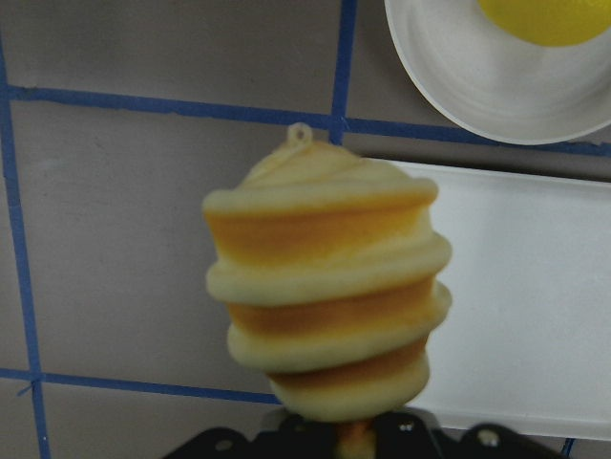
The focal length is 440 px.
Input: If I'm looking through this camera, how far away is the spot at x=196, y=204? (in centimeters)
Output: 34.4 cm
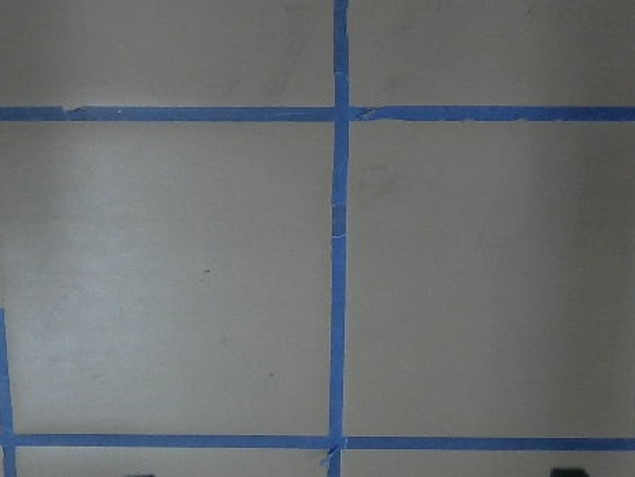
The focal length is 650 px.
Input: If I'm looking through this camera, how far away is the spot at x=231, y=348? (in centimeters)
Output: 46.8 cm
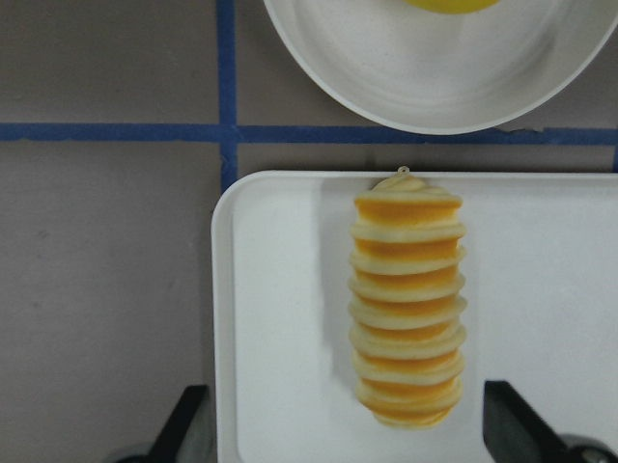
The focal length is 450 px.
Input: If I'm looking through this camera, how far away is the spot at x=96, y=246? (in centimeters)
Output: 27.0 cm
